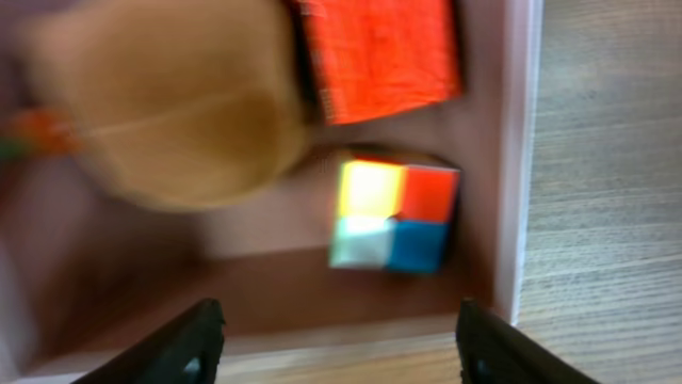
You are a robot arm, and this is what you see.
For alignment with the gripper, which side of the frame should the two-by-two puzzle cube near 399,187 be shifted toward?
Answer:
left
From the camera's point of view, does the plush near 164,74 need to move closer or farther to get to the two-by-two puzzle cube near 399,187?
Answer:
farther
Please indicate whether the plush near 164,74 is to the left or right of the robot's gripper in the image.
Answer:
left
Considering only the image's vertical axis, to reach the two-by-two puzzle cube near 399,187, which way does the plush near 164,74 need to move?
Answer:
down
